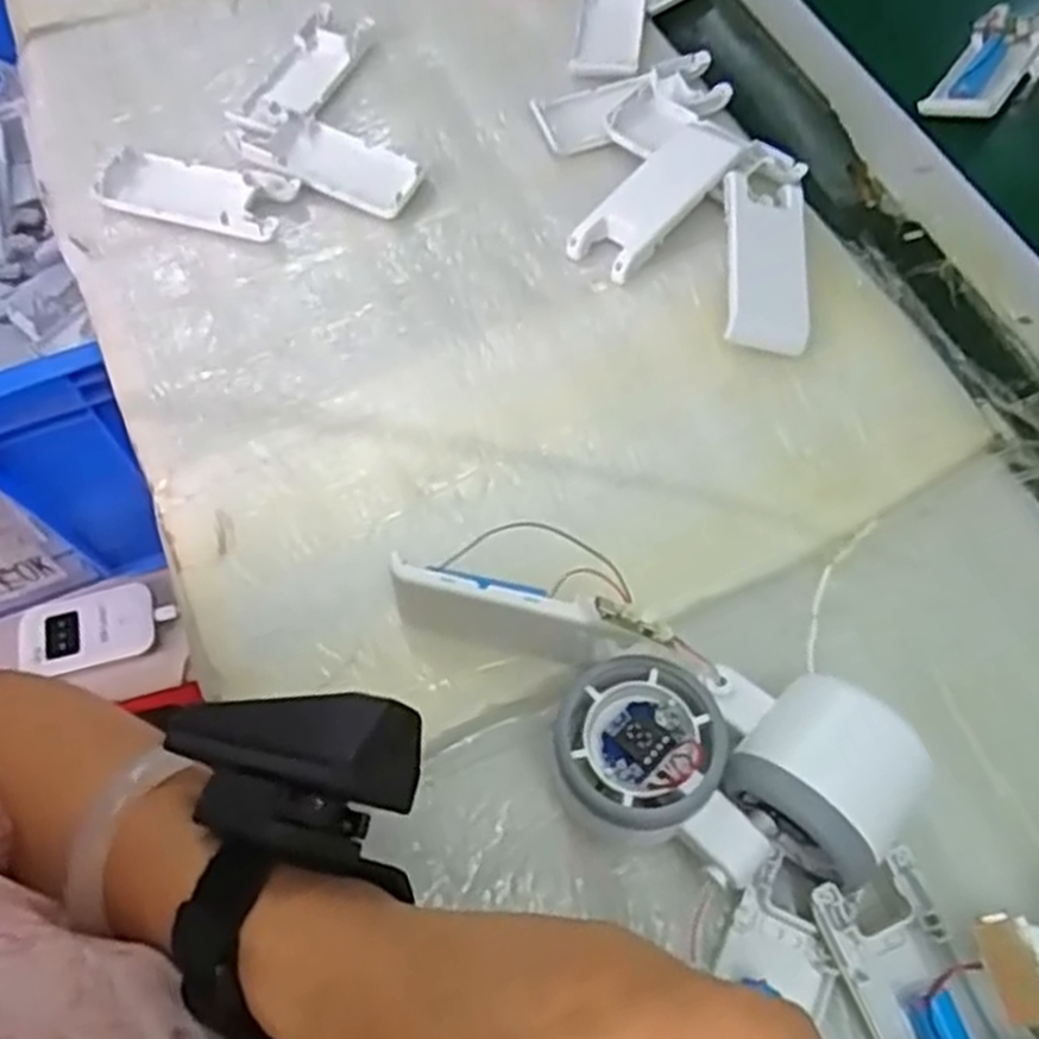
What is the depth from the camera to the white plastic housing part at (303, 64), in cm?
54.9
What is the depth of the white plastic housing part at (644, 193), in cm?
48.3
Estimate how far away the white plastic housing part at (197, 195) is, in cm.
50.6
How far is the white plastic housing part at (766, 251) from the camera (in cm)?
47.0
